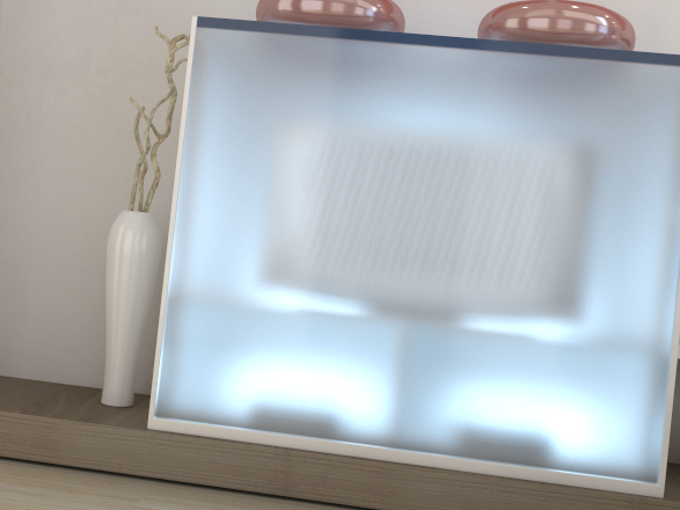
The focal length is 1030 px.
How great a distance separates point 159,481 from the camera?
341cm

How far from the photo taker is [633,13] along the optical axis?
3.97m

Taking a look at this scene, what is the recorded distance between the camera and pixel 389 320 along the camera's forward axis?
336 cm

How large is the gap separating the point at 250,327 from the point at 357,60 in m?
0.95

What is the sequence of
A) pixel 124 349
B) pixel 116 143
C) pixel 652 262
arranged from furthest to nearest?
pixel 116 143 > pixel 124 349 > pixel 652 262

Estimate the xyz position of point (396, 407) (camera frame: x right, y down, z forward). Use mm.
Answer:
(183, 493, 3361)

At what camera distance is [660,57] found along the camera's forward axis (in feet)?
10.8

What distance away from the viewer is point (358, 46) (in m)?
3.37

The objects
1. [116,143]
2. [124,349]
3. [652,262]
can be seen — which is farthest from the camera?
[116,143]

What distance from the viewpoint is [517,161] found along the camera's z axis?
3.33 meters

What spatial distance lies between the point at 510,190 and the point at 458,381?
0.64 m

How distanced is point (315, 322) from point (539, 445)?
0.81 meters

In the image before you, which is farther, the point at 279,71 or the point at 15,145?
the point at 15,145

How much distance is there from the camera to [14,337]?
416 cm

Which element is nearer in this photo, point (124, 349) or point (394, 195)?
point (394, 195)

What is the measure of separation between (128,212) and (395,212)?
104cm

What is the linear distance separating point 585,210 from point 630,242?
173 mm

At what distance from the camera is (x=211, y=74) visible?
11.2 ft

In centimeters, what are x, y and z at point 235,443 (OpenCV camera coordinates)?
(-34, 62, 337)

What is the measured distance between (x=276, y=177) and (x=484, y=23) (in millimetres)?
919

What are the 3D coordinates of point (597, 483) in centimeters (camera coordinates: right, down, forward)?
(81, 72, 331)

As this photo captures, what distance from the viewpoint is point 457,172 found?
11.0 ft

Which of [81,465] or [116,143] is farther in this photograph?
[116,143]
